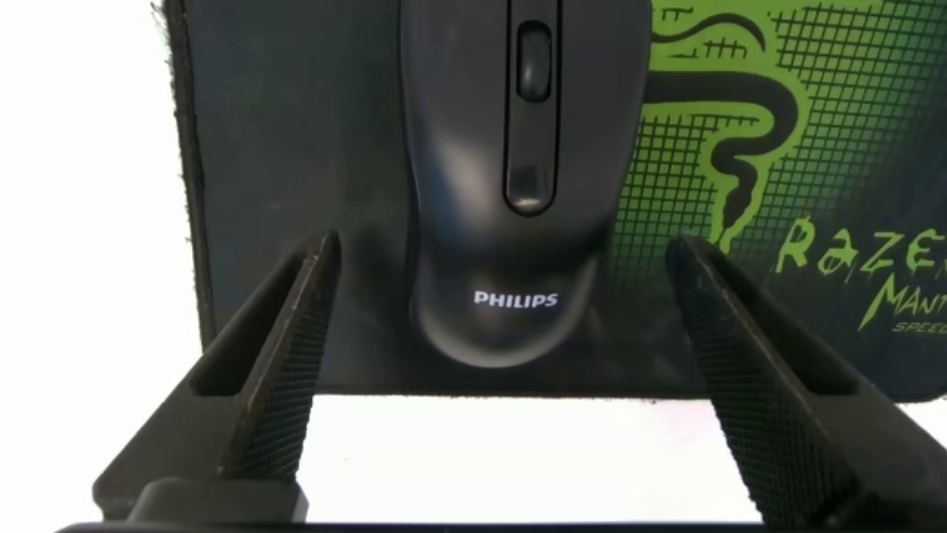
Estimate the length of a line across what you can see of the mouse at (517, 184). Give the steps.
True size ≈ 4.7 cm
Edge pixels: (412, 184), (623, 184)
Size in the image = 623 - 412 = 211 px
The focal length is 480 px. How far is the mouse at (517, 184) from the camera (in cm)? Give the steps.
Distance from the camera = focal length × true size / size in the image = 480 × 4.7 / 211 = 10.7 cm
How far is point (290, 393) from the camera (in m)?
0.09
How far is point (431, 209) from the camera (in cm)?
10.6
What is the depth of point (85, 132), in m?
0.13
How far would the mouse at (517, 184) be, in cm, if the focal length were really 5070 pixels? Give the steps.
Distance from the camera = focal length × true size / size in the image = 5070 × 4.7 / 211 = 112.9 cm
